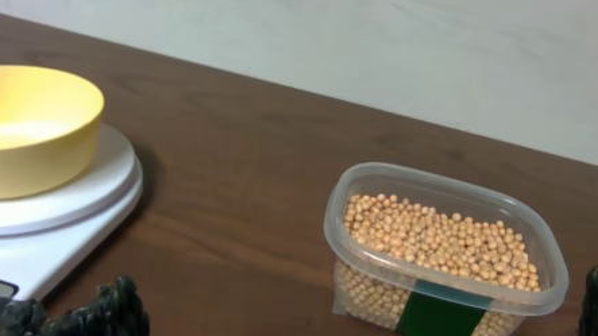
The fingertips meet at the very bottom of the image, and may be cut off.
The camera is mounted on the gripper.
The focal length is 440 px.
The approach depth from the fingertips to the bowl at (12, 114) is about 0.239 meters.
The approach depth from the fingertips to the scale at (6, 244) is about 0.151 meters.
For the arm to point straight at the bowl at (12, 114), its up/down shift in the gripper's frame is 0.028 meters down.
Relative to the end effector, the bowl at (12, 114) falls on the left.
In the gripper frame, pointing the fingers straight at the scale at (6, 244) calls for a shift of 0.217 meters left and 0.085 meters down.
